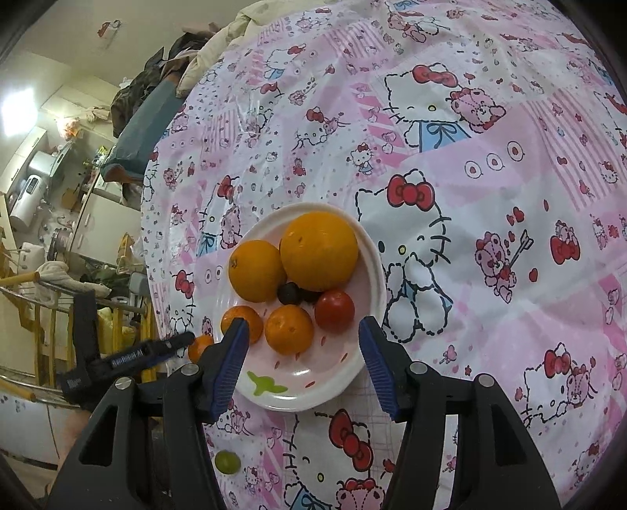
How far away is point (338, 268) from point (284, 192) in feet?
0.44

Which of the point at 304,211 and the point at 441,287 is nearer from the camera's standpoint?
the point at 441,287

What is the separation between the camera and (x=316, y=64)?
0.960ft

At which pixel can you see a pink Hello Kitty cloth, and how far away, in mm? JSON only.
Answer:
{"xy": [489, 195], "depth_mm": 136}

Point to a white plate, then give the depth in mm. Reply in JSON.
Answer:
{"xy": [368, 258], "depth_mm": 177}

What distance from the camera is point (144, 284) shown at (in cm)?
165.0

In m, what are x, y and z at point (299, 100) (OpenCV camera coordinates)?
(-0.006, -0.239, 0.303)

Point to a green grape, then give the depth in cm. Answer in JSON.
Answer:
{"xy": [227, 461], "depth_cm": 19.9}

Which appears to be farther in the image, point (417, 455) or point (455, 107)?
point (455, 107)

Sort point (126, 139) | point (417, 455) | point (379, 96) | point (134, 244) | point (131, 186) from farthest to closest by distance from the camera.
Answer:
point (134, 244)
point (131, 186)
point (126, 139)
point (379, 96)
point (417, 455)

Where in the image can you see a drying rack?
(35, 297)

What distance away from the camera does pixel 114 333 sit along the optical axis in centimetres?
122.6

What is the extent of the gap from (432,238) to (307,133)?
0.640 feet

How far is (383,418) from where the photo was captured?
14.4cm

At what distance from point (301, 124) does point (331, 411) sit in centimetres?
31.5

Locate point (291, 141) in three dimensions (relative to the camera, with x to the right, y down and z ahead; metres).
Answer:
(-0.015, -0.151, 0.277)

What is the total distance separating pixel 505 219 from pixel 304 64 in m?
0.38

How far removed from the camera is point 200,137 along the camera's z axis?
434mm

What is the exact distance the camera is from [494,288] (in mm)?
133

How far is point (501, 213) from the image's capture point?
0.13m

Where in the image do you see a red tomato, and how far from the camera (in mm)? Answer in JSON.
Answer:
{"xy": [334, 310], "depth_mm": 179}

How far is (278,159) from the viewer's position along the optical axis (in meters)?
0.28
